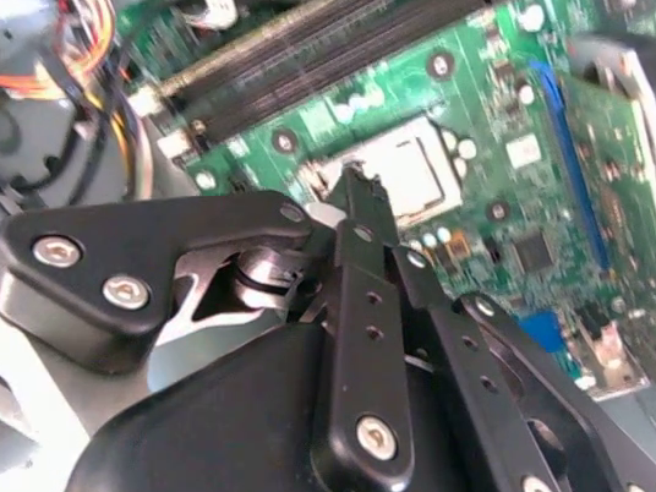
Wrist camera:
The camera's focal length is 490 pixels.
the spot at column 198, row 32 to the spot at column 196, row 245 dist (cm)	13.9
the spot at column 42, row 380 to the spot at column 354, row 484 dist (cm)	4.6
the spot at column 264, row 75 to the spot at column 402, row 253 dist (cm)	11.6
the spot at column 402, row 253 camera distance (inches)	5.0
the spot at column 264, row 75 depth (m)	0.204
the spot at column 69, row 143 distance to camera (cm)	23.6
